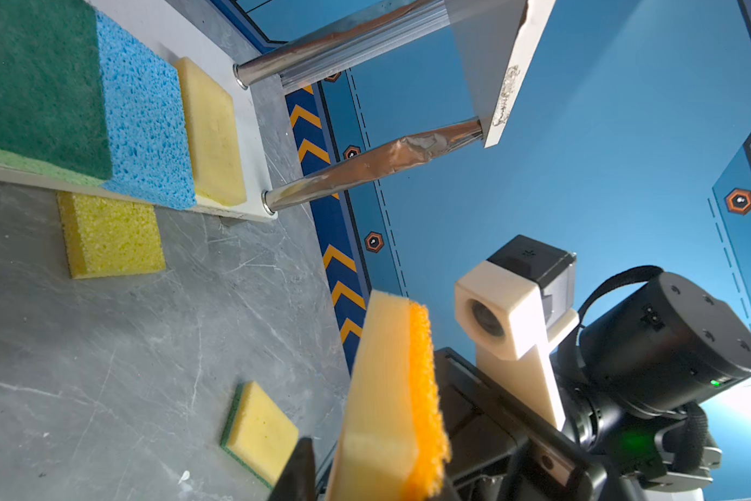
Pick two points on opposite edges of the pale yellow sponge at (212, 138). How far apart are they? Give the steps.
Physical size ≈ 12.4 cm
Edges: (202, 70), (223, 204)
Apparent size = √((223 − 202)² + (204 − 70)²) = 136 px
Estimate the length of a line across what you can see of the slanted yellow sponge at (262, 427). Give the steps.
Physical size ≈ 7.2 cm
Edges: (236, 459), (279, 408)
Apparent size = √((279 − 236)² + (459 − 408)²) = 67 px
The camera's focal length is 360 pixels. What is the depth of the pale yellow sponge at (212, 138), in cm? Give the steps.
Distance = focal length × physical size ÷ apparent size = 360 × 12.4 ÷ 136 = 32.8 cm
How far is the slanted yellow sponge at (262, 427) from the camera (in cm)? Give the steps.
Distance = focal length × physical size ÷ apparent size = 360 × 7.2 ÷ 67 = 38.7 cm
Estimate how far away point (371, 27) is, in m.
0.430
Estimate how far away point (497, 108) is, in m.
0.293
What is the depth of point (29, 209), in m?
0.257
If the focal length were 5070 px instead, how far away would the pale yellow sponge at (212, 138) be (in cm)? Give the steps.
Distance = focal length × physical size ÷ apparent size = 5070 × 12.4 ÷ 136 = 462.3 cm
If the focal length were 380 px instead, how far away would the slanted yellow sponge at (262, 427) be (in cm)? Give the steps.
Distance = focal length × physical size ÷ apparent size = 380 × 7.2 ÷ 67 = 40.8 cm
